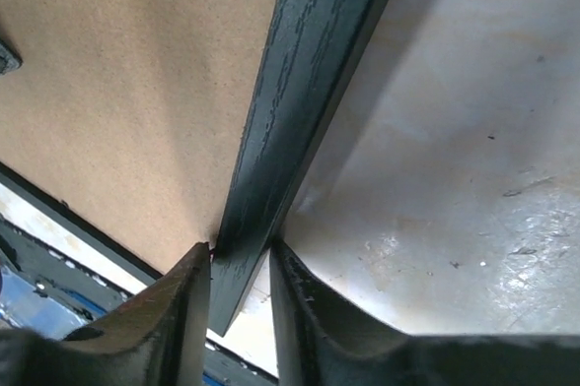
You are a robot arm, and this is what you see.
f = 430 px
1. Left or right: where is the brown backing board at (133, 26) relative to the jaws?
Left.
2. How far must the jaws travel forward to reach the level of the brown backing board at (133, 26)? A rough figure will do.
Approximately 2 centimetres.
